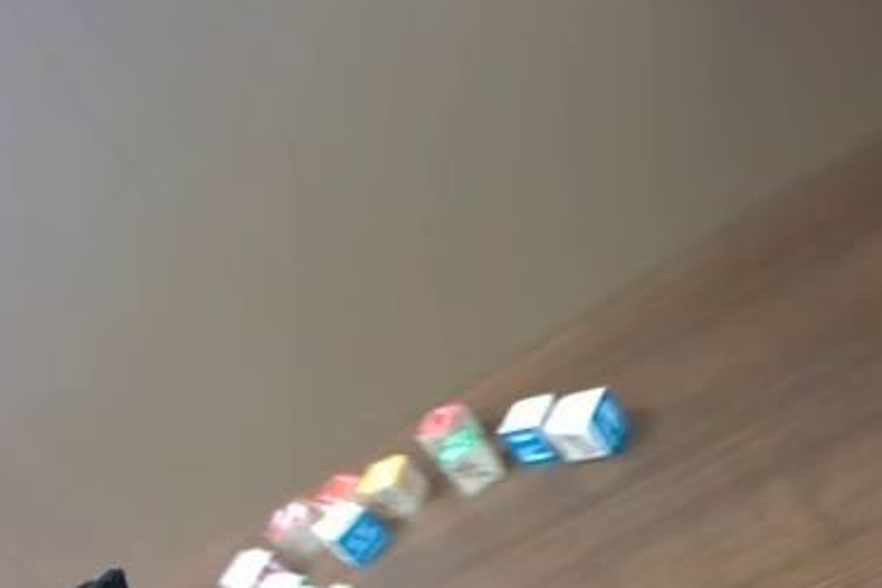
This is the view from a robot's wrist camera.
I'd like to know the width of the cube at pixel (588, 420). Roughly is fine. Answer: 5 cm.
